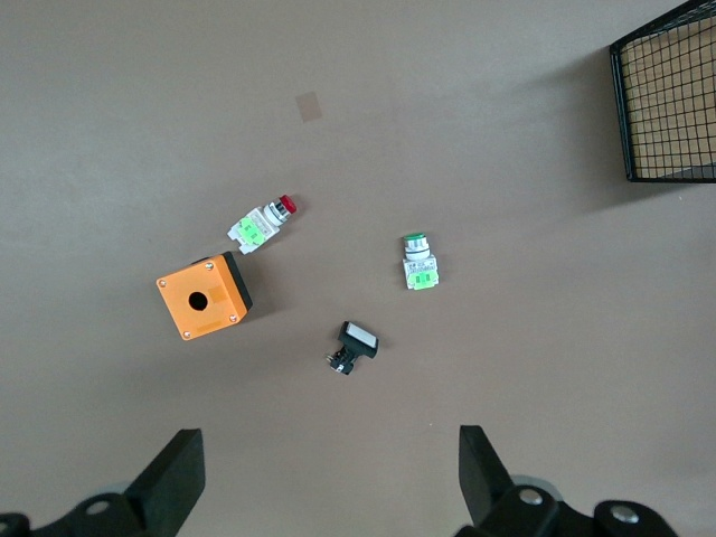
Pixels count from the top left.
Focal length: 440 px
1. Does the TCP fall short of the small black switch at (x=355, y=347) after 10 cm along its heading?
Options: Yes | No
Yes
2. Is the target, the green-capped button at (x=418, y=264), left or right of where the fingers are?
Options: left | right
right
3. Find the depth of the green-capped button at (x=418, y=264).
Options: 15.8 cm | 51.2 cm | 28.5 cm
51.2 cm
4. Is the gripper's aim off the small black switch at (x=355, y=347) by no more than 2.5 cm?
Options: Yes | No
No
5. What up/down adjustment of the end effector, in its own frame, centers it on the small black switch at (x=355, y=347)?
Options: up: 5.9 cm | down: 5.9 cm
down: 5.9 cm
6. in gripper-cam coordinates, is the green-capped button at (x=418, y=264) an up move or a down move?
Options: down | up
up
